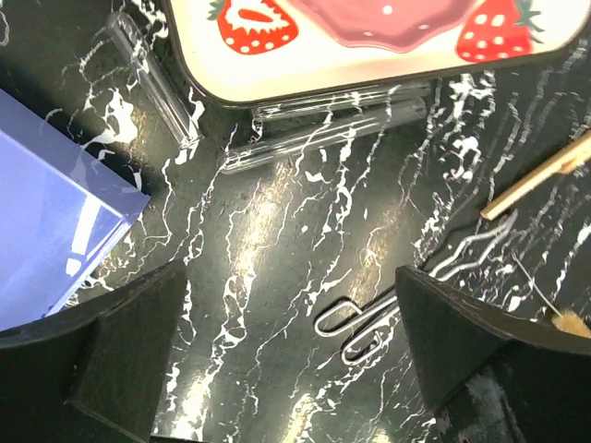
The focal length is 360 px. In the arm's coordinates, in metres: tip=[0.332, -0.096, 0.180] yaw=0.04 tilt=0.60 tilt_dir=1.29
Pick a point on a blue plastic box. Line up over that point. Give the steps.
Blue plastic box: pixel (66, 207)
Spot straight below the gripper: (251, 189)
Error right in the picture: about -0.145 m
Error up in the picture: about -0.008 m
Picture right, in the arm's axes = (cos(yaw), sin(yaw)) = (cos(0.04), sin(0.04)) = (0.999, 0.040)
Picture up, in the arm's axes = (-sin(yaw), cos(yaw)) = (-0.040, 0.999)
Move = error right * picture right + error up * picture up = -0.145 * (0.999, 0.040) + (-0.008) * (-0.040, 0.999) = (-0.145, -0.014) m
Target = tip + move = (0.332, -0.096) + (-0.145, -0.014) = (0.187, -0.110) m
Length of the move = sqrt((-0.145)^2 + (-0.014)^2) = 0.146 m
Already lined up (within 0.02 m)? 0.146 >= 0.02, so no
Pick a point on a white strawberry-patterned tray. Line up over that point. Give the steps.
White strawberry-patterned tray: pixel (249, 51)
Spot straight below the gripper: (251, 189)
Error right in the picture: about 0.000 m
Error up in the picture: about 0.108 m
Picture right, in the arm's axes = (cos(yaw), sin(yaw)) = (cos(0.04), sin(0.04)) = (0.999, 0.040)
Picture up, in the arm's axes = (-sin(yaw), cos(yaw)) = (-0.040, 0.999)
Move = error right * picture right + error up * picture up = 0.000 * (0.999, 0.040) + 0.108 * (-0.040, 0.999) = (-0.004, 0.108) m
Target = tip + move = (0.332, -0.096) + (-0.004, 0.108) = (0.328, 0.012) m
Length of the move = sqrt((-0.004)^2 + 0.108^2) = 0.108 m
Already lined up (within 0.02 m)? 0.108 >= 0.02, so no
